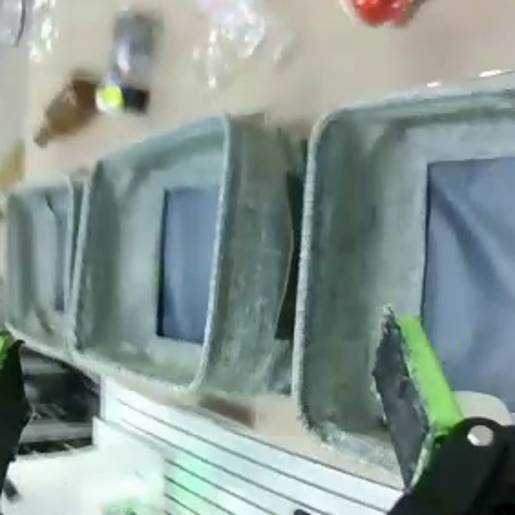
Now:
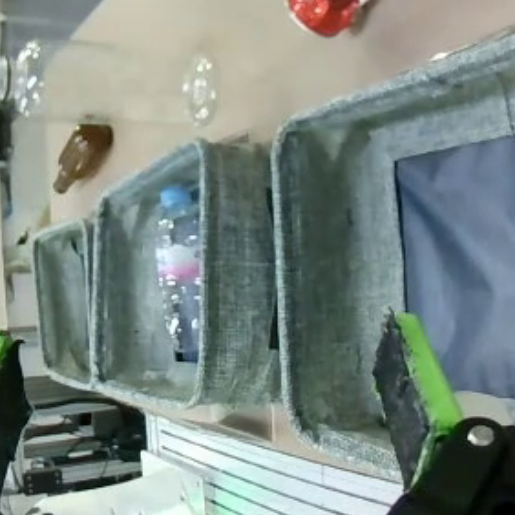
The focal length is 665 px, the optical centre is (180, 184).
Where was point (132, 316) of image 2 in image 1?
[114, 286]
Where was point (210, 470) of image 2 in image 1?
[170, 447]
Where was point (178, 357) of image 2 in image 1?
[159, 332]
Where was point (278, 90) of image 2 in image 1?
[303, 72]
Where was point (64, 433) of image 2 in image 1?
hidden
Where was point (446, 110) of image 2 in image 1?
[493, 121]
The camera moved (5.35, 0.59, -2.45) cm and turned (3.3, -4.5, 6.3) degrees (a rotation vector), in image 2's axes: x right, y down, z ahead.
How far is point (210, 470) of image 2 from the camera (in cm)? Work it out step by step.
Same point in image 1: (170, 447)
Lens distortion: too large to triangulate
Depth ~ 96.0 cm
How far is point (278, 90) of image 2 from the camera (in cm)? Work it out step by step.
Same point in image 1: (303, 72)
Lens distortion: small
With the camera's turn undone = (303, 72) rotated by (-3.3, 4.5, -6.3) degrees = (345, 94)
Disparity in x = 345 - 278 = 67 px
Pixels from centre = 345 - 180 = 165 px
Depth = (focal length * move right - pixels from centre * move ahead) / disparity = (665 * 5.35 - 165 * (-2.45)) / 67 = (3557.75 - (-404.25)) / 67 = 3962 / 67 = 59.1 cm
